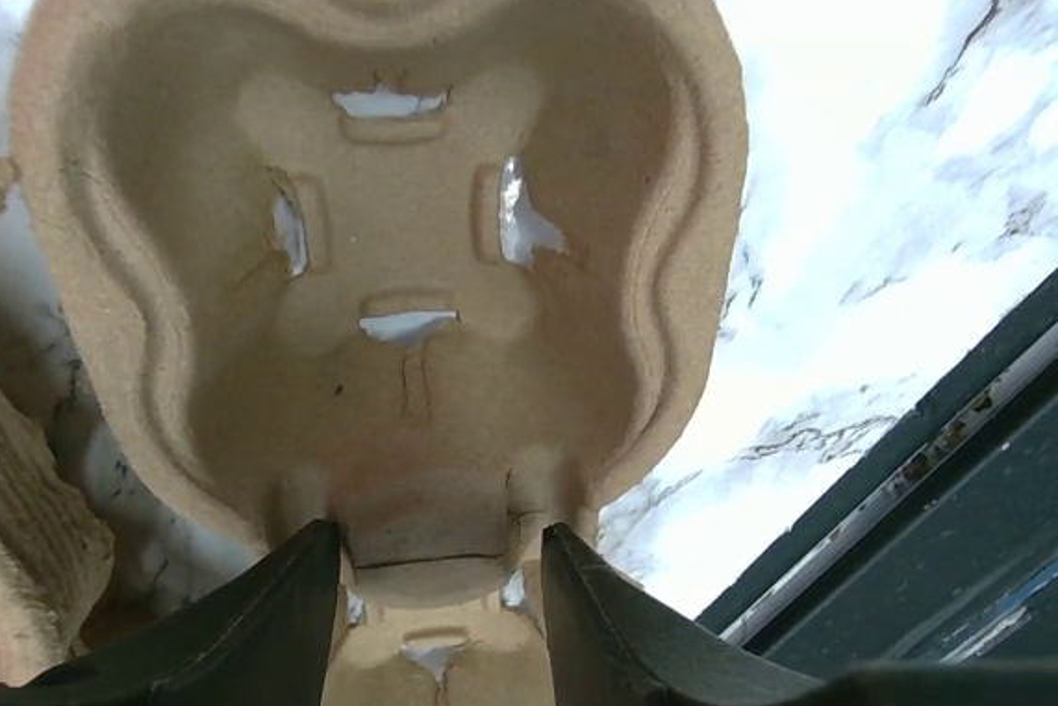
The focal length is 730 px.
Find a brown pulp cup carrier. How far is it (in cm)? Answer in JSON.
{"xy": [175, 112], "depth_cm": 11.0}
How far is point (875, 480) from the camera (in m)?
0.220
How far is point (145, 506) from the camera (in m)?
0.185
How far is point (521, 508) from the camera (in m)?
0.145
